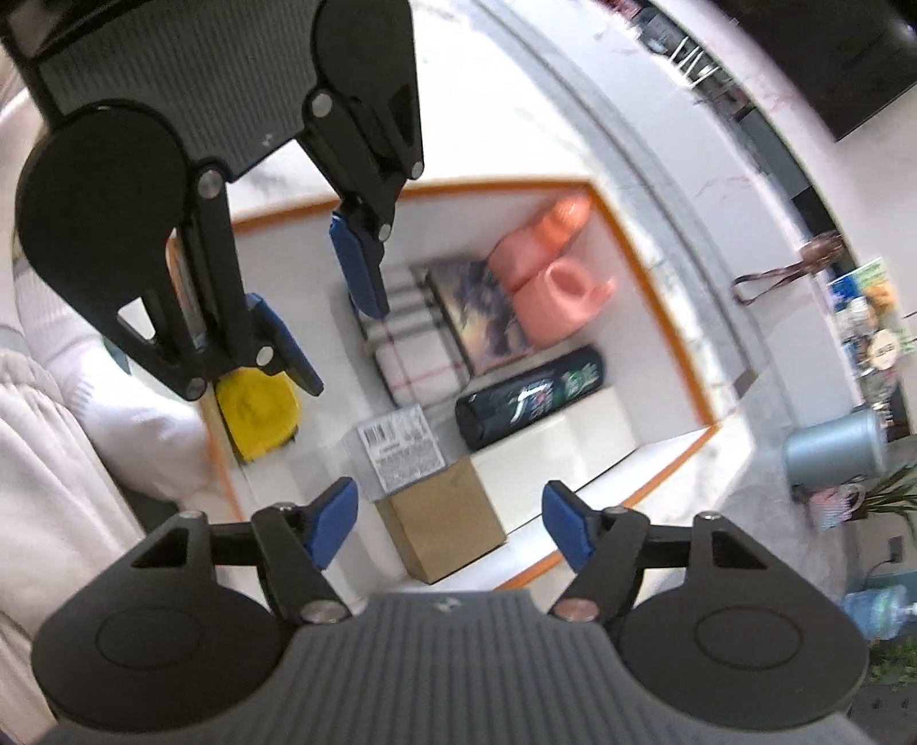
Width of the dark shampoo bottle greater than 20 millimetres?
Yes.
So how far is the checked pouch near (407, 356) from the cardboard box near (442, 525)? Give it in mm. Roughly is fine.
124 millimetres.
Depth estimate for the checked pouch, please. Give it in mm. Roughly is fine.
309 millimetres.
